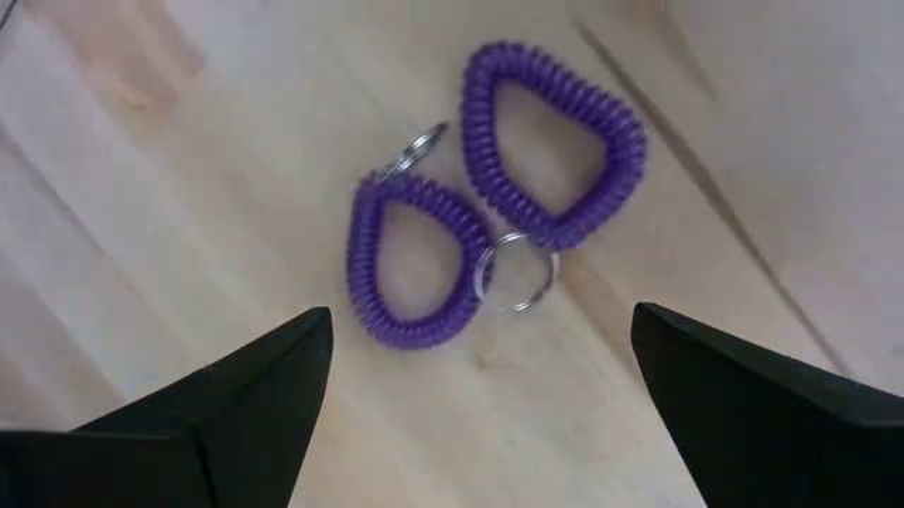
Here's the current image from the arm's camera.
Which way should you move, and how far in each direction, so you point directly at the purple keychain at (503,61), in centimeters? 0 centimetres to the right, 6 centimetres up.
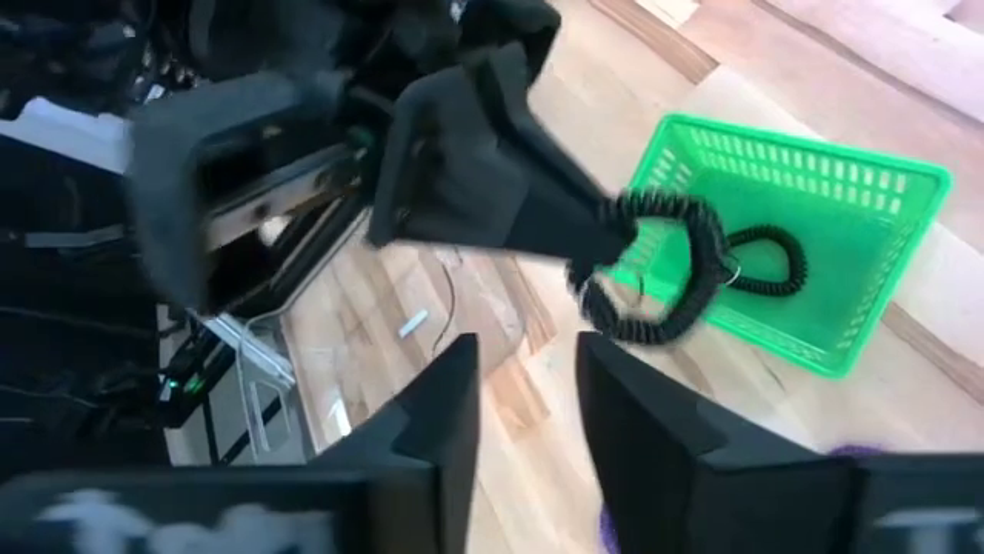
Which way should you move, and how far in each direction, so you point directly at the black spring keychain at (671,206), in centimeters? 4 centimetres to the right, 2 centimetres up.
